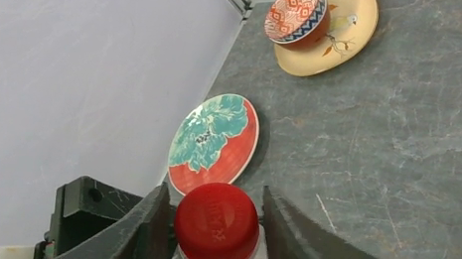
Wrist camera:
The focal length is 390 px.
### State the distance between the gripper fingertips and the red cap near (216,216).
Close to 0.9 centimeters.

